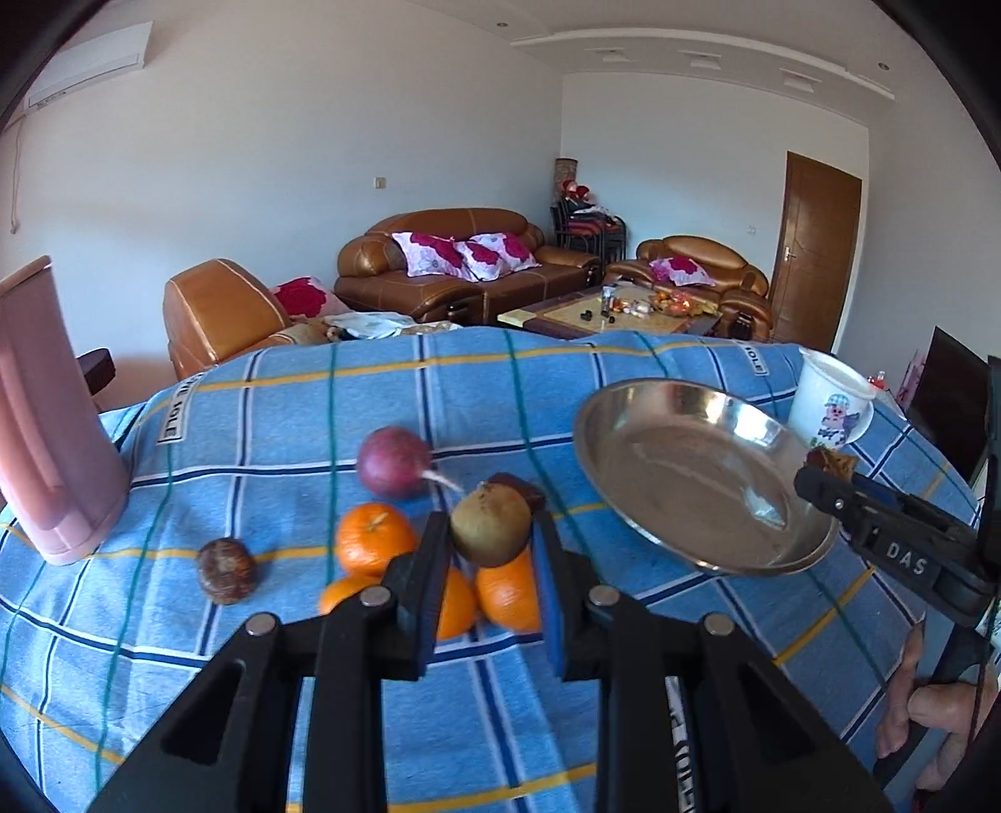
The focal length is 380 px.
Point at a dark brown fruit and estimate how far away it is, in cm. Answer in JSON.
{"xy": [227, 568], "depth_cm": 17.1}
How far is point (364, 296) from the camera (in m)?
2.146
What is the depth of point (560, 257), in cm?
317.4
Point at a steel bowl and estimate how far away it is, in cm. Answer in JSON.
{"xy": [686, 461], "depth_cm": 30.0}
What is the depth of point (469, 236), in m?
2.731
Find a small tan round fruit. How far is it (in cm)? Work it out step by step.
Location: (492, 520)
Endpoints: (462, 555), (521, 496)
Span in pixels = sqrt((521 - 462)^2 + (555 - 496)^2) = 83 px
Physical span ≈ 2.6 cm
Distance = focal length * physical span / span in pixels = 380 * 2.6 / 83 = 11.9 cm
